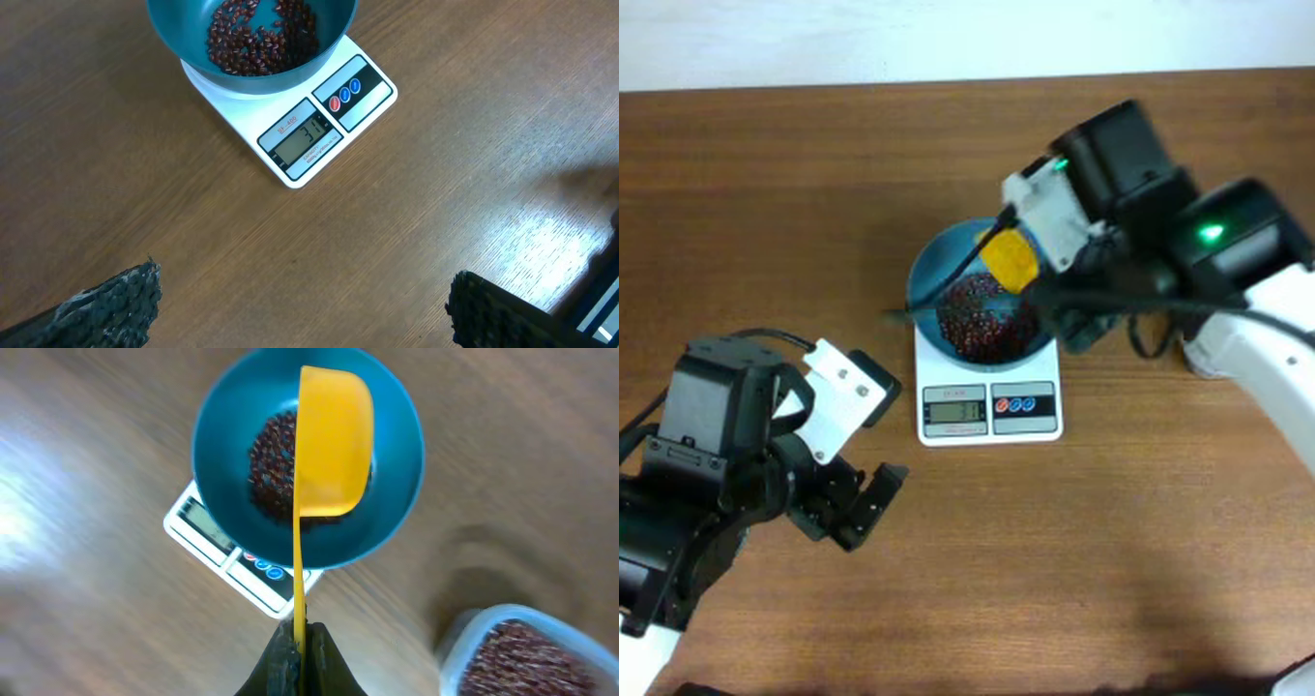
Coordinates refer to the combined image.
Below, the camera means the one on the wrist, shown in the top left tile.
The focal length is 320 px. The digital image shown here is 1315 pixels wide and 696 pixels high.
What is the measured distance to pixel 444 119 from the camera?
33.6 cm

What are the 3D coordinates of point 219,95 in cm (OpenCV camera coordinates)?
(-8.9, -7.8, 31.1)

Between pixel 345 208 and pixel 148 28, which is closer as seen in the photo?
pixel 345 208

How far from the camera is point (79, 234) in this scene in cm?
30.2

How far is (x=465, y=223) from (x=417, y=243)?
2.12 inches

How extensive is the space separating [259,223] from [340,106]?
142mm

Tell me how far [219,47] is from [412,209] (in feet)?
0.811

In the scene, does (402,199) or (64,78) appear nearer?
(402,199)

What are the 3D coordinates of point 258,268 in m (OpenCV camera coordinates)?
(-0.049, 0.089, 0.298)

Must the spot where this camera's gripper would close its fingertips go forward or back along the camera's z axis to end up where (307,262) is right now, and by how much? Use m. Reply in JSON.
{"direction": "forward", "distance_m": 0.205}

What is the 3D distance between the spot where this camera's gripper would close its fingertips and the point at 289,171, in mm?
211

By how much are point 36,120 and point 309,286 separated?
33.1 cm

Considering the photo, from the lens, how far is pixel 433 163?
1.066 feet

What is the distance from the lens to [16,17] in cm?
35.1

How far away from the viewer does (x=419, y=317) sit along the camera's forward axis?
0.292m

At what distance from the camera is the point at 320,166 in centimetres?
30.7

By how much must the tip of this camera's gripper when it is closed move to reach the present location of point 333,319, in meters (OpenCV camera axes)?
(0.022, 0.101, 0.195)

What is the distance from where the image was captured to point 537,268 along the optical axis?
0.305 metres

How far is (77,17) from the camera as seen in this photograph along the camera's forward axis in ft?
1.159

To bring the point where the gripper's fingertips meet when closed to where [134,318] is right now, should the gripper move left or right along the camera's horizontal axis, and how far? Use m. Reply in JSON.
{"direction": "left", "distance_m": 0.046}

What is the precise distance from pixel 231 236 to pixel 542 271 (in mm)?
306

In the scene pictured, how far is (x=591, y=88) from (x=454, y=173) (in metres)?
0.193

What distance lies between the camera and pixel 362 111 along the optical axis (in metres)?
0.319

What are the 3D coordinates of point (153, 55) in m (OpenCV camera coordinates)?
(-0.173, -0.132, 0.345)

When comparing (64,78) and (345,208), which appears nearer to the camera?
(345,208)
